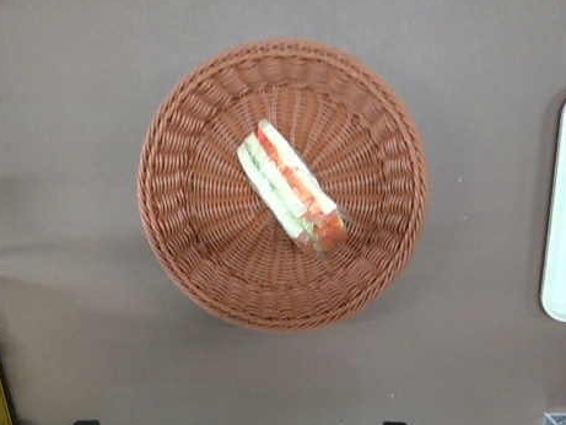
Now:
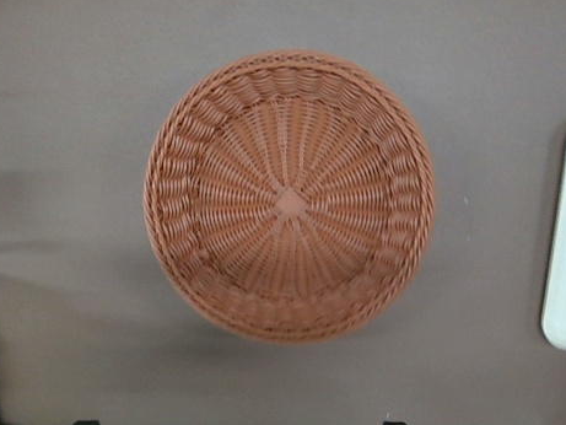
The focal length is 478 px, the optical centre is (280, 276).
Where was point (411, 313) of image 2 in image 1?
[411, 295]
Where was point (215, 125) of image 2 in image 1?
[205, 119]
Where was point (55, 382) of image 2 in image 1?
[67, 378]
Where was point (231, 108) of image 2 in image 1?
[219, 101]
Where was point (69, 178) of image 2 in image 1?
[64, 179]
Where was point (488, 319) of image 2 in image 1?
[487, 297]
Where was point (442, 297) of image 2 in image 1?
[441, 277]
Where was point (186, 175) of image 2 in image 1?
[178, 170]
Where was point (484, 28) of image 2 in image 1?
[471, 3]
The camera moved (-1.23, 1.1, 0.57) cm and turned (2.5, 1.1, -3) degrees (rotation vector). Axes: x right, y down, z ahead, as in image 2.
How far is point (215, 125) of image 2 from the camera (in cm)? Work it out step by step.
Same point in image 1: (205, 119)
Lens distortion: small
Without the rotation = (205, 119) rotated by (-2.5, -1.1, 3) degrees = (204, 137)
Shift in y = 137 - 125 = 12 px
Pixels from centre = 137 - 276 = -139 px
Depth = (focal length · move down - pixels from centre · move ahead) / shift = (478 · 1.1 - (-139) · 0.57) / 12 = (525.8 - (-79.23)) / 12 = 605.03 / 12 = 50.4 cm
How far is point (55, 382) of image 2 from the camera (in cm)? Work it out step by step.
Same point in image 1: (67, 378)
Lens distortion: small
Without the rotation = (67, 378) rotated by (-2.5, -1.1, 3) degrees = (48, 389)
Shift in x = 48 - 55 = -7 px, too small to triangulate
Estimated depth ≈ 59.3 cm
